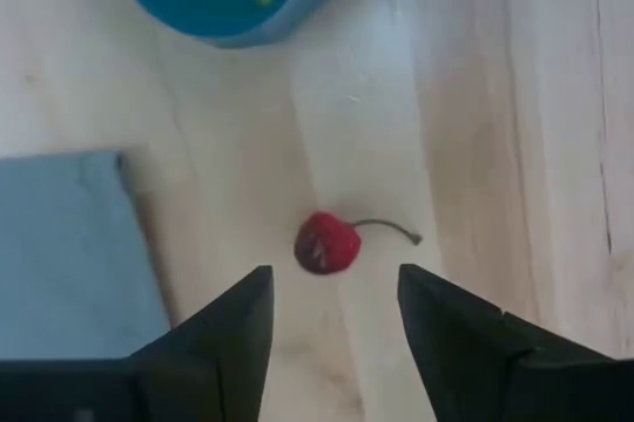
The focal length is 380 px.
Whether the thin stem is to the gripper's right. Write 1 for yes and 0 for no. 1
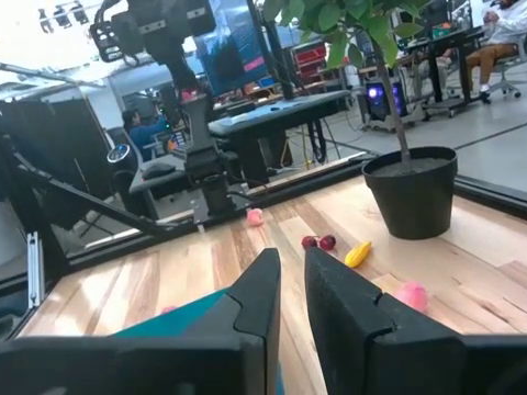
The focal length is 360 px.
Whether the red cherry at 326,239 is to the gripper's right. Write 1 for yes and 0 for no. 1
